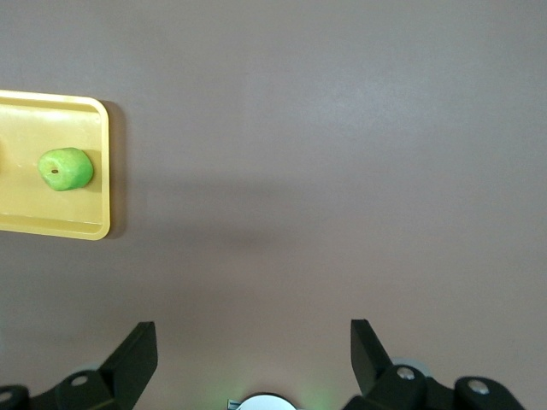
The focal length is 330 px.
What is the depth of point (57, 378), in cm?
74.3
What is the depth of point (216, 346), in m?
0.689
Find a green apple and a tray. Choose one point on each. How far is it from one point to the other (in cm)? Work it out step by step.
Green apple: at (65, 168), depth ~ 55.9 cm
Tray: at (38, 123), depth ~ 61.7 cm
Gap across the image ~ 12.7 cm
Depth gap = 61.7 - 55.9 = 5.8 cm
Total distance = sqrt(gap across the image**2 + depth gap**2) = sqrt(12.7**2 + 5.8**2) = 14.0 cm
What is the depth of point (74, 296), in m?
0.694
